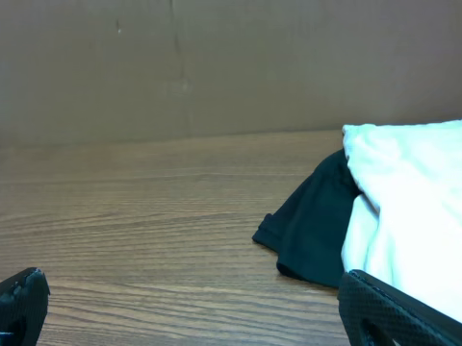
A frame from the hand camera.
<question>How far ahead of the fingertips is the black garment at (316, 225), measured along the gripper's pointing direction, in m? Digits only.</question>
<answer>0.214</answer>
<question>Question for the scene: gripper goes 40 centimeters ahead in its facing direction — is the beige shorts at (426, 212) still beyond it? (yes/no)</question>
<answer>no</answer>
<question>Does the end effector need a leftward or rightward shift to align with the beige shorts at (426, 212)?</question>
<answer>right</answer>
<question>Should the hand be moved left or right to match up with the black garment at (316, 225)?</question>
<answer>right</answer>
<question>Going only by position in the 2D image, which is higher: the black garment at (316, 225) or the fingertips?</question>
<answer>the black garment at (316, 225)</answer>
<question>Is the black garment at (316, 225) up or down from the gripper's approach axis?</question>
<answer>down</answer>
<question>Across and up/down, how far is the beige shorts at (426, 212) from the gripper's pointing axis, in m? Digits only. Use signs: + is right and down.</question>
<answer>0.213, 0.080</answer>
